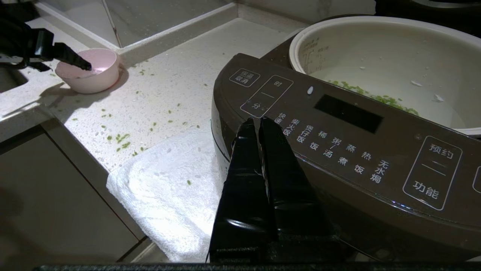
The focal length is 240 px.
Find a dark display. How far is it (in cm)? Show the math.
Location: (363, 119)
Edge pixels: (319, 100), (378, 125)
Apparent size = √((378 − 319)² + (125 − 100)²) = 64 px
Actual size ≈ 4.2 cm
Distance from the camera = focal length × actual size / apparent size = 240 × 4.2 / 64 = 15.8 cm
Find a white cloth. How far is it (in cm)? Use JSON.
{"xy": [171, 206], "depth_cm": 32.9}
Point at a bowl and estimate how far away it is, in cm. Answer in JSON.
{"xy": [87, 82], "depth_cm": 48.3}
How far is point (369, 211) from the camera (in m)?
0.128
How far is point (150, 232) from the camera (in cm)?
31.3
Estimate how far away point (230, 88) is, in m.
0.191
